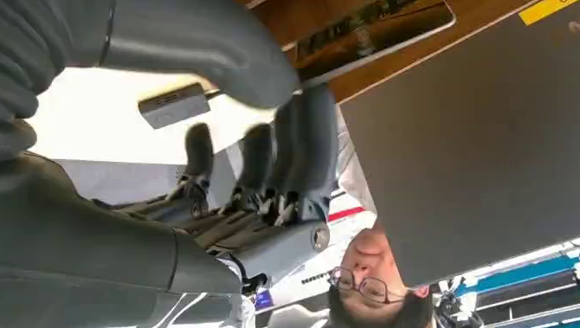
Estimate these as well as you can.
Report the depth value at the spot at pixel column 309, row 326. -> 18.3 ft
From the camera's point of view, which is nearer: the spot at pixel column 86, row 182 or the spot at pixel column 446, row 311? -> the spot at pixel column 446, row 311
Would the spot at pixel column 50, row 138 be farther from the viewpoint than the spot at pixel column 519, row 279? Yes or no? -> no
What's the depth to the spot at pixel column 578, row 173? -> 0.7 ft
